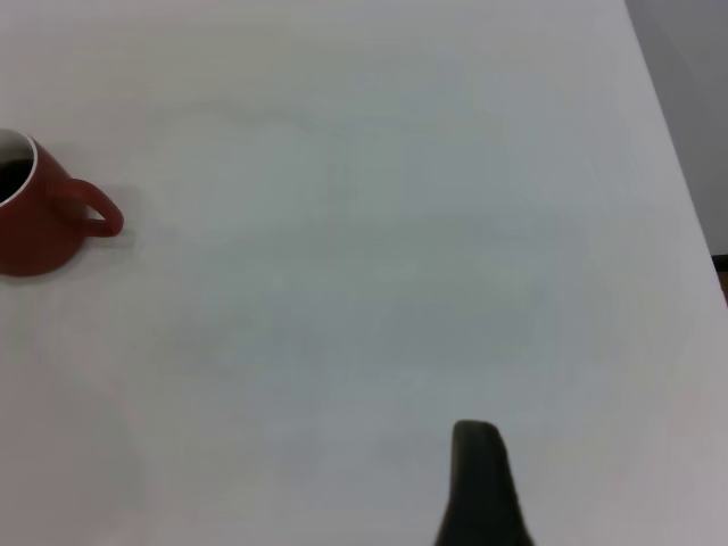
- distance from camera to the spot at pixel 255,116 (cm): 61.5
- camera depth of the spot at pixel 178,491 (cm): 46.4
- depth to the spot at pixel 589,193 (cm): 56.3
